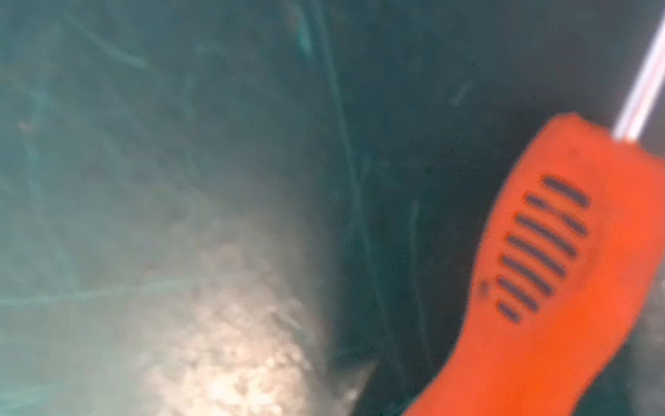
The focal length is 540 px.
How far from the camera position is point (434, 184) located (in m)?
0.067

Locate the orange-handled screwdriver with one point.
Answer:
(522, 343)

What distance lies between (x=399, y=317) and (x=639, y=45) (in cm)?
4.4

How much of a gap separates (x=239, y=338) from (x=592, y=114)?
0.055 m

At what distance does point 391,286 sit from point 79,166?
40 millimetres

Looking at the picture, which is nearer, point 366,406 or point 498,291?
point 498,291

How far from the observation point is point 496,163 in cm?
6.5

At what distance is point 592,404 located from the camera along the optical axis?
0.238 feet

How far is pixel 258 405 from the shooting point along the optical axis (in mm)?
83

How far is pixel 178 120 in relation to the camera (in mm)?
71

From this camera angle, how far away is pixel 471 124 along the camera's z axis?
0.064m

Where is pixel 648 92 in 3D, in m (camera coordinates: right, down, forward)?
(0.037, -0.013, 0.059)

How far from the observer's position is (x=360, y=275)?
73 mm

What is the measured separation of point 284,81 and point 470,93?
22 mm

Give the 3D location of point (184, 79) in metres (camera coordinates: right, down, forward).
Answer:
(-0.016, -0.013, 0.070)

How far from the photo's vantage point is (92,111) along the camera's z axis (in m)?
0.073
